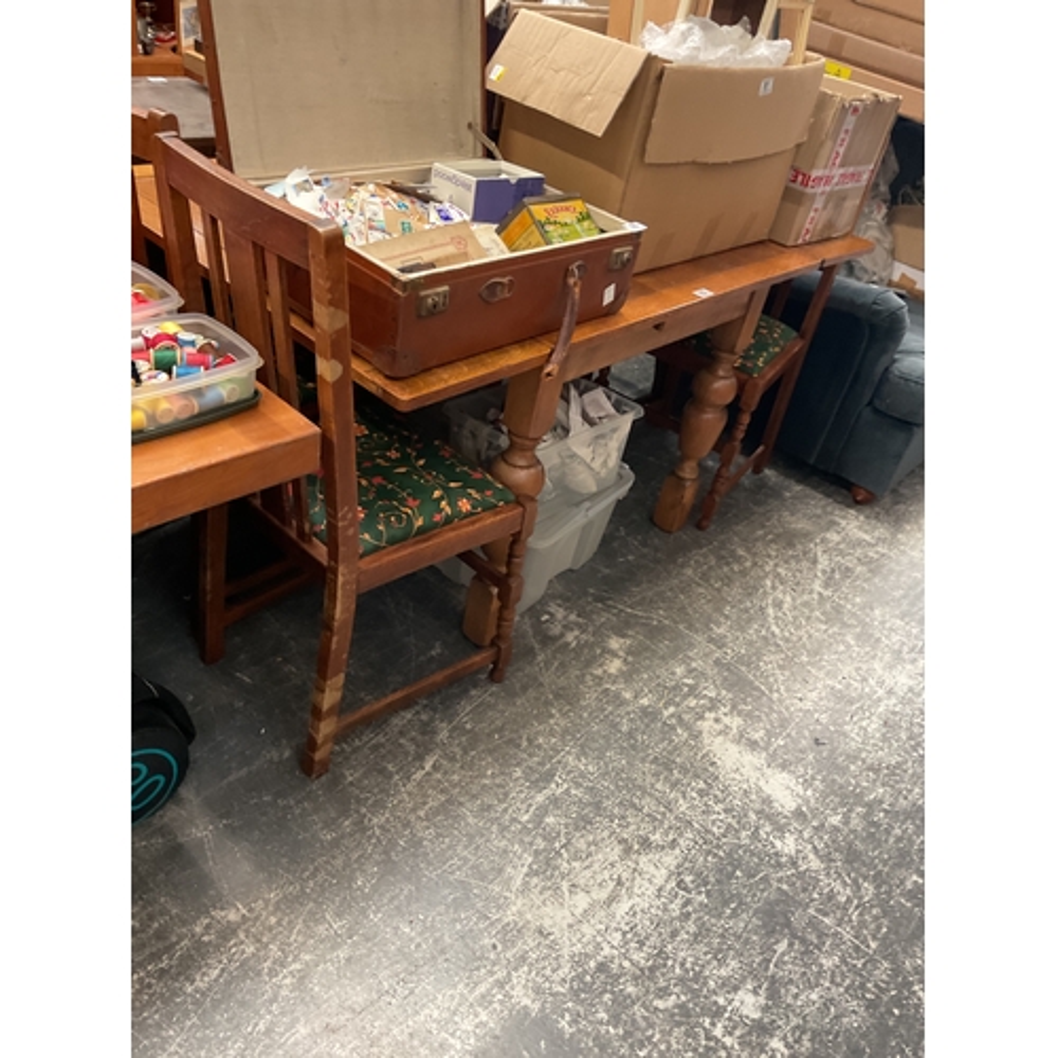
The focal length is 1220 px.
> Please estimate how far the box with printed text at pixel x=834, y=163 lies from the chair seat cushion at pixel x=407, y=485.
1.26 m
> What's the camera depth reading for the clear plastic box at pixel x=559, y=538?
2.69 m
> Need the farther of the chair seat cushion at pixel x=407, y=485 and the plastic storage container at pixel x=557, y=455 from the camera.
the plastic storage container
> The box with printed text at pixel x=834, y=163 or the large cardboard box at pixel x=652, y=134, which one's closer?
the large cardboard box
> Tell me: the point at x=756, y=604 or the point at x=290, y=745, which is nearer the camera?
the point at x=290, y=745
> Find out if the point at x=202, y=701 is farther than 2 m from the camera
yes
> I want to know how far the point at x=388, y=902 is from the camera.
2.17 m
